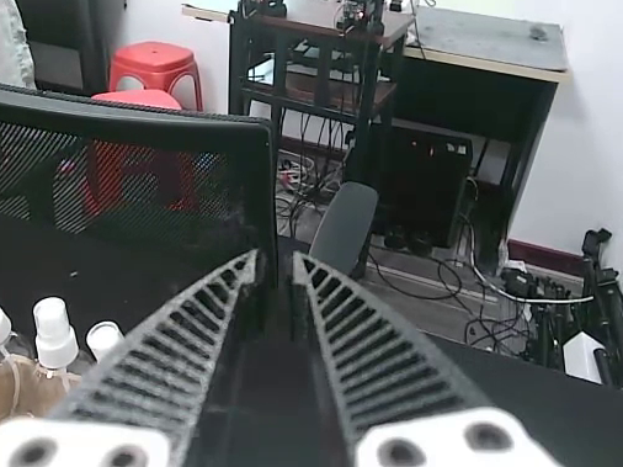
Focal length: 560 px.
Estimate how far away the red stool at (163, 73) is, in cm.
183.1
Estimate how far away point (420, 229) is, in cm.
162.3
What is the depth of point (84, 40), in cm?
199.0
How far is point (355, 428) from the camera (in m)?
0.082
